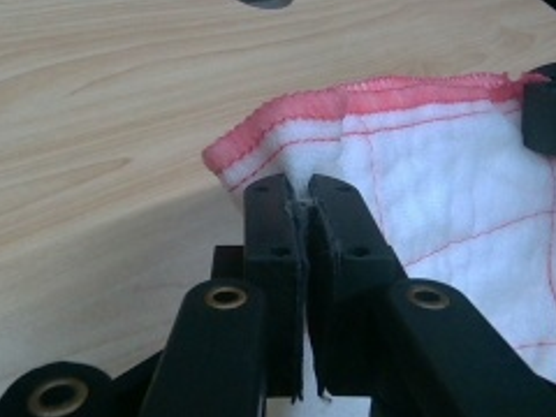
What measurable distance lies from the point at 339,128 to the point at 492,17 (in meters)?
0.340

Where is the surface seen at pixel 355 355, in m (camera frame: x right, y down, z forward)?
(0.012, 0.023, 0.080)

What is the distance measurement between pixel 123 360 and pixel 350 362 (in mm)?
112

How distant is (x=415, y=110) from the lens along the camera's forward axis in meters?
0.131

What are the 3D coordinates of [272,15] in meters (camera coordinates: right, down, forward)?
(-0.004, -0.121, 0.314)

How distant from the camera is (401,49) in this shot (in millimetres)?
328

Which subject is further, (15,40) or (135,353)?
(15,40)

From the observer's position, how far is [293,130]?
10.3 cm

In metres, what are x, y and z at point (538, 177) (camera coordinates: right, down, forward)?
(0.085, -0.010, 0.169)

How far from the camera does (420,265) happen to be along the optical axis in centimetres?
14.4

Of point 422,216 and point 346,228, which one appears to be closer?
point 346,228

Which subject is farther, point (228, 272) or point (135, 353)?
point (135, 353)

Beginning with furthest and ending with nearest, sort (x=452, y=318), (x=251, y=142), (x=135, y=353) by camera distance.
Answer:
(x=135, y=353)
(x=251, y=142)
(x=452, y=318)

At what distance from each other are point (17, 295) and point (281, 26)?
0.218 metres

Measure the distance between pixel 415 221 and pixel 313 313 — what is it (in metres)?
0.060

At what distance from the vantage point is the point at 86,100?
232 millimetres

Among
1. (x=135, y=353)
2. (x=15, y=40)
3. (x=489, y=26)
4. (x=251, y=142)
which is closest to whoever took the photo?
(x=251, y=142)

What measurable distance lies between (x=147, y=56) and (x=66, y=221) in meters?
0.110

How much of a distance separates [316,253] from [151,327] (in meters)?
0.107

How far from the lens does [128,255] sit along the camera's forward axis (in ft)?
0.627

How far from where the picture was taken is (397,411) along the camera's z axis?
0.234ft

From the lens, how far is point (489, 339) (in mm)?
64

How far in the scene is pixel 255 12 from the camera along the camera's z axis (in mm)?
310
